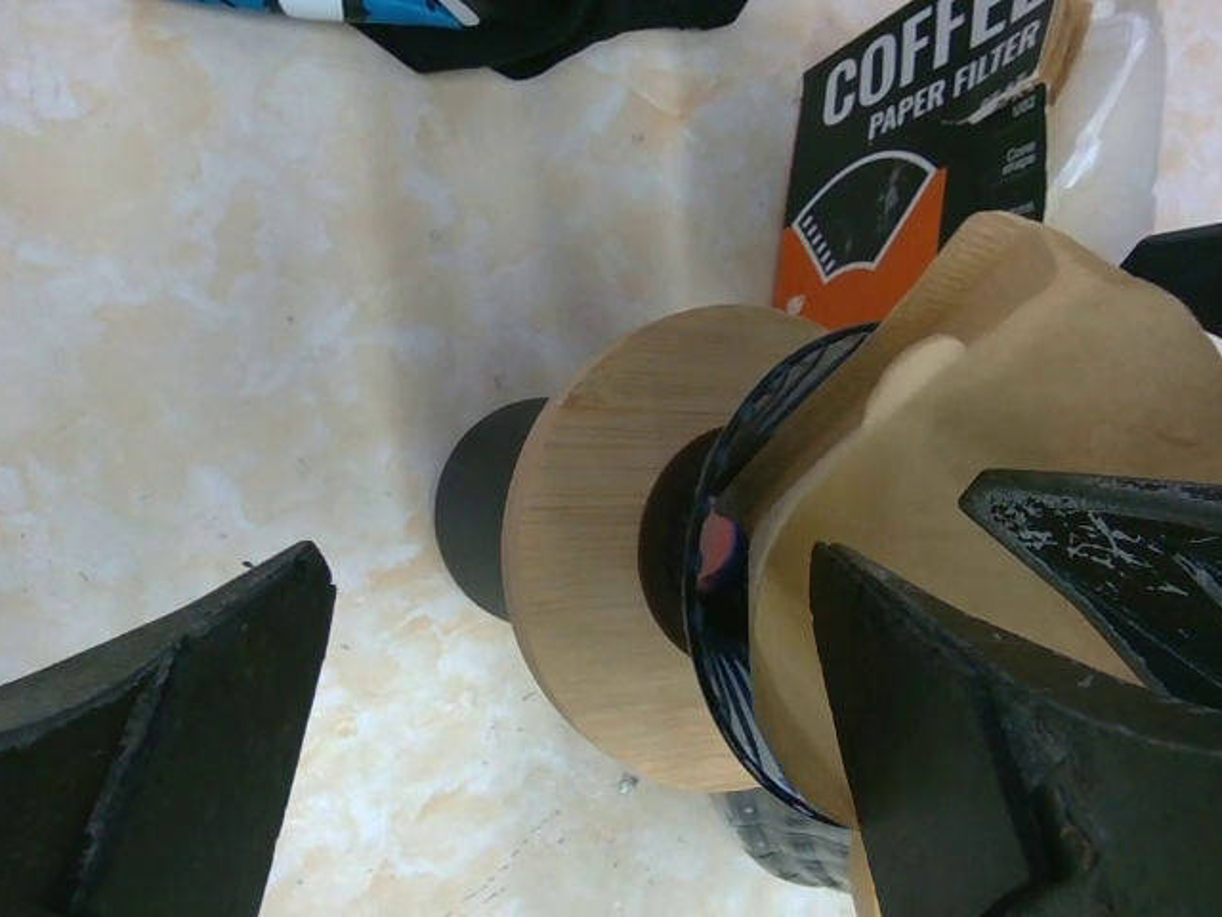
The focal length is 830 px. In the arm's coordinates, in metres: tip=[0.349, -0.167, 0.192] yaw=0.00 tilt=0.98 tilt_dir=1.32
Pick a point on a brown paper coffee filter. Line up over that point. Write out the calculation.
Brown paper coffee filter: at (1087, 390)
Going straight down, the gripper lands at: (514, 556)
Offset right in the picture ≈ 0.084 m
Offset up in the picture ≈ 0.032 m
Picture right, in the arm's axes = (cos(yaw), sin(yaw)) = (cos(0.00), sin(0.00)) = (1.000, 0.000)
Picture up, in the arm's axes = (-sin(yaw), cos(yaw)) = (0.000, 1.000)
Move = offset right × picture right + offset up × picture up = 0.084 × (1.000, 0.000) + 0.032 × (0.000, 1.000) = (0.084, 0.032) m
Target = tip + move = (0.349, -0.167) + (0.084, 0.032) = (0.433, -0.135) m
Length of the move = √(0.084² + 0.032²) = 0.090 m
Already lined up (within 0.02 m)? 0.090 ≥ 0.02, so no
